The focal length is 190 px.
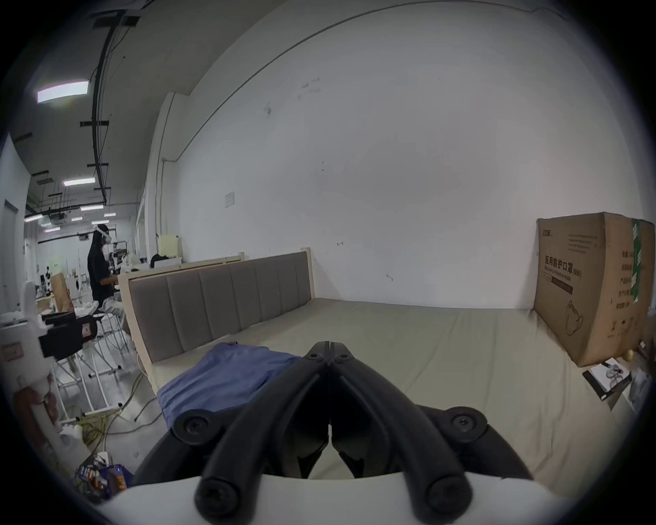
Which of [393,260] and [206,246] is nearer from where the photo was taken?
[393,260]

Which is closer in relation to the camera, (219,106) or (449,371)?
(449,371)

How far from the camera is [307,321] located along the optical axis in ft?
3.300

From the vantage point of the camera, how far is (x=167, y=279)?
62.1cm

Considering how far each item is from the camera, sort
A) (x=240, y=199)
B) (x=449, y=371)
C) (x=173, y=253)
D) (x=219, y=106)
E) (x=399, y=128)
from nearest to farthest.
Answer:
(x=449, y=371)
(x=399, y=128)
(x=240, y=199)
(x=219, y=106)
(x=173, y=253)

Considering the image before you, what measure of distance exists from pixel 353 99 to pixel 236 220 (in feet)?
5.314

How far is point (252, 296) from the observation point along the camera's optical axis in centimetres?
99.2

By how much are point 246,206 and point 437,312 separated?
6.140 ft

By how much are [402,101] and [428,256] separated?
3.336 feet

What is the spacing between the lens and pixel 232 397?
1.367 feet

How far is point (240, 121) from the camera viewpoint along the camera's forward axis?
5.820 ft

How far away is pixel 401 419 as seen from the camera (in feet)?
0.155

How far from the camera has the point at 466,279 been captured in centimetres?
91.0

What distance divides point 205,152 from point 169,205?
1904 millimetres

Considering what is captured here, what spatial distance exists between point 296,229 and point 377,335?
1.027 metres

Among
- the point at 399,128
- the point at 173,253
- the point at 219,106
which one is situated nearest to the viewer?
the point at 399,128

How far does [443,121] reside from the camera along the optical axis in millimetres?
816

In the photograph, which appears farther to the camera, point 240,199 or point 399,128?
point 240,199

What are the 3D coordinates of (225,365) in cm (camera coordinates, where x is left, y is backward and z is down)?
(36.1, -56.5, 36.3)

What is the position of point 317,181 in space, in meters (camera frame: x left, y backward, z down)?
(0.077, -1.341, -0.596)

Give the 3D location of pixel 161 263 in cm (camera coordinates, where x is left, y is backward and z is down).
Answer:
(284.4, -253.2, 1.3)

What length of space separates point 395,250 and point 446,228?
0.336m

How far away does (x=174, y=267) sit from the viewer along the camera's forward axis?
123.8 centimetres
